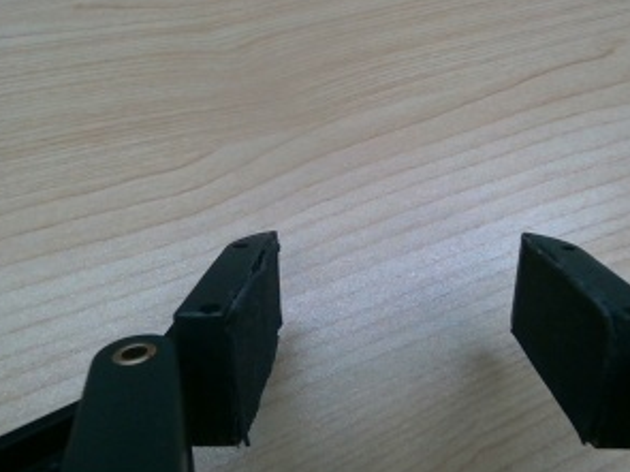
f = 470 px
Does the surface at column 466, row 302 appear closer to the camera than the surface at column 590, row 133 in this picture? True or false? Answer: True
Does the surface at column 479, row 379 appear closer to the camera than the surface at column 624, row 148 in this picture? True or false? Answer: True
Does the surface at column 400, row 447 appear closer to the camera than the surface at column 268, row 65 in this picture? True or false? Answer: True
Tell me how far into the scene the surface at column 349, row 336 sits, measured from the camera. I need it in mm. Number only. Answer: 113
